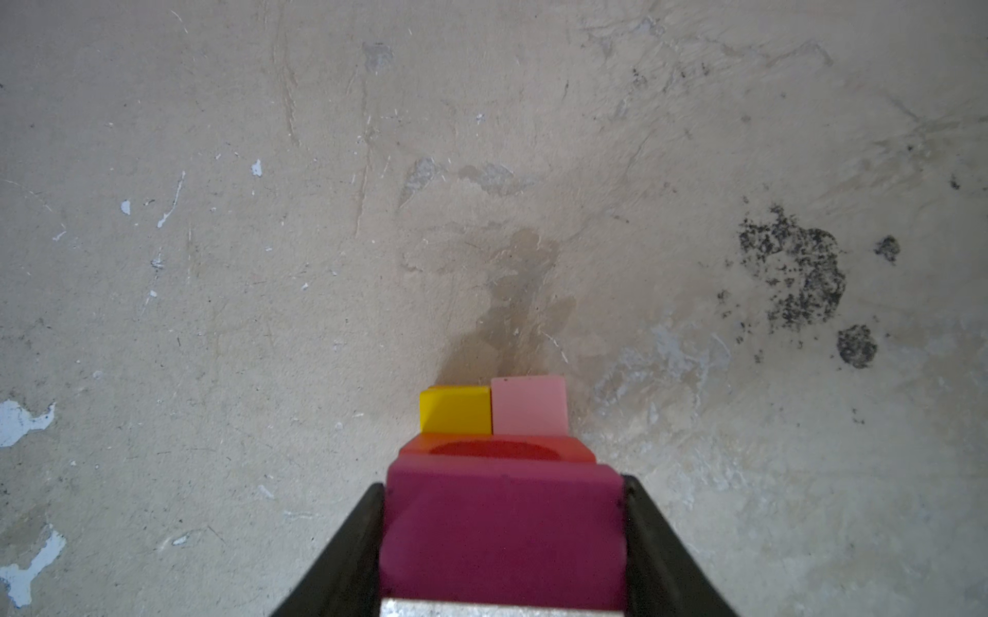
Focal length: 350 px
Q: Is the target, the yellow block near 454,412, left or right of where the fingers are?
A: left
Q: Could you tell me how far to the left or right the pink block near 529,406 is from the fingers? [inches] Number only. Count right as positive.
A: +0.6
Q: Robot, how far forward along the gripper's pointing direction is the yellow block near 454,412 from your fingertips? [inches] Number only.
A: 1.7
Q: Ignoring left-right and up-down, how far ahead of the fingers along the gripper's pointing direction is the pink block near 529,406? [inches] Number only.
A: 1.7
